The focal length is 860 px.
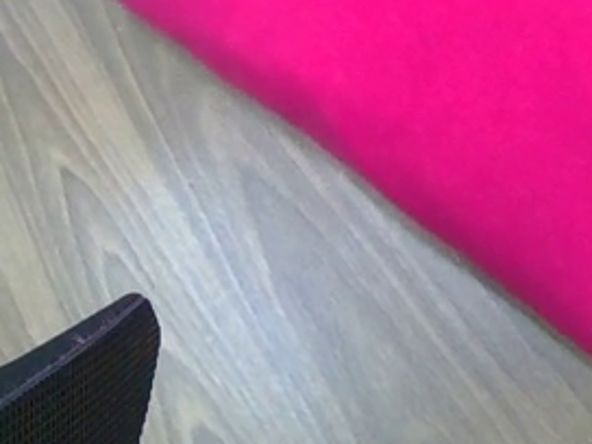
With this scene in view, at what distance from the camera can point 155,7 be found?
370 mm

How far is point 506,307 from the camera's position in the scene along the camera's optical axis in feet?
0.958

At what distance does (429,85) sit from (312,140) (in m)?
0.052

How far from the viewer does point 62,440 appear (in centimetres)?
11.7

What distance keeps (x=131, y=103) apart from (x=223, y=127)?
45 mm

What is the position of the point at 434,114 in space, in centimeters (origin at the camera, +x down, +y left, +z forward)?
(-3.9, -5.1, 30.7)

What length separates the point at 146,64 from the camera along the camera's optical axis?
371 millimetres

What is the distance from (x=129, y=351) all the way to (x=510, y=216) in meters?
0.179

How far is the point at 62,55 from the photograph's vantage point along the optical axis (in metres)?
0.389

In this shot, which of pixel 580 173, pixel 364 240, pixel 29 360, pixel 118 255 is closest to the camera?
pixel 29 360

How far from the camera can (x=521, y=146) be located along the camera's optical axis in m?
0.292

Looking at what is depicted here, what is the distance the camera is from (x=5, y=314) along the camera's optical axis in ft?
1.208

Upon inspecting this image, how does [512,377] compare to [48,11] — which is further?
[48,11]

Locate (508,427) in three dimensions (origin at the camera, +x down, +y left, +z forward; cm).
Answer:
(6.9, -7.2, 28.3)

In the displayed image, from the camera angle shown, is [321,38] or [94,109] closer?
[321,38]

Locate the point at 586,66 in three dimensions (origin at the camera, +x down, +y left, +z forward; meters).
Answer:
(-0.055, -0.102, 0.290)

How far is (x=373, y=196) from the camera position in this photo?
1.050ft

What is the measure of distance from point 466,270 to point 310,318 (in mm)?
61

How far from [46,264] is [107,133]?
5.9 cm

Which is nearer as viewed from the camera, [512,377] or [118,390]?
[118,390]

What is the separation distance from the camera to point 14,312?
36.7 centimetres

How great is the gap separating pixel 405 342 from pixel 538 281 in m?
0.052

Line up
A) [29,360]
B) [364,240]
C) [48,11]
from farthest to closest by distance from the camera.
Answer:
[48,11] > [364,240] > [29,360]
